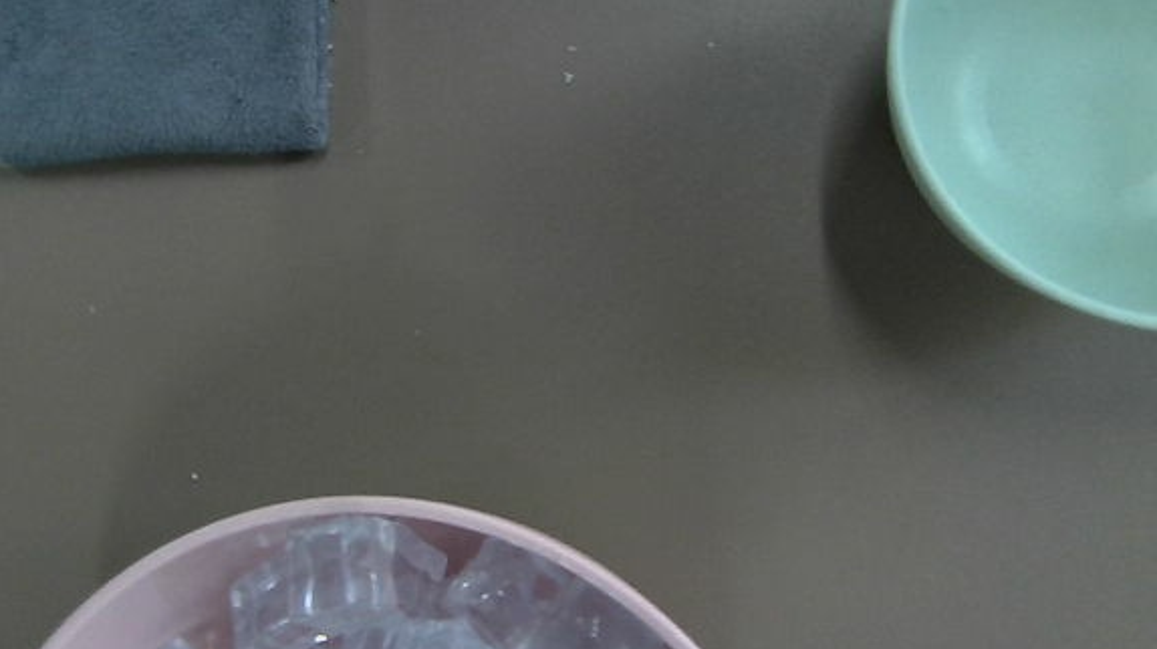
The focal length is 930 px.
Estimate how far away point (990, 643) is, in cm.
27.1
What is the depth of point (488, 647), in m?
0.228
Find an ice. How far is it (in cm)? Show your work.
Position in the image: (504, 585)
Endpoints: (467, 564), (541, 613)
Span in the image = sqrt((541 - 467)**2 + (613 - 564)**2) = 89 px
Actual span ~ 2.2 cm
Distance = focal length * actual span / span in the image = 930 * 2.2 / 89 = 23.0 cm
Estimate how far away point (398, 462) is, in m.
0.303
